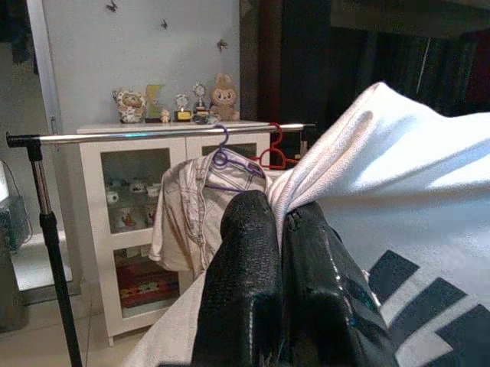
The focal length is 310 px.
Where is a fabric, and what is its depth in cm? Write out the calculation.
Pixel: (189, 206)
Edges: (155, 260), (229, 162)
Size in the image = √((229 − 155)² + (260 − 162)²) = 123 px
Actual size ≈ 35.8 cm
Depth = focal length × actual size / size in the image = 310 × 35.8 / 123 = 90.2 cm
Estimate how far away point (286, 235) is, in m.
0.073
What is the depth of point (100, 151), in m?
0.984
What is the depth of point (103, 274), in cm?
105.5
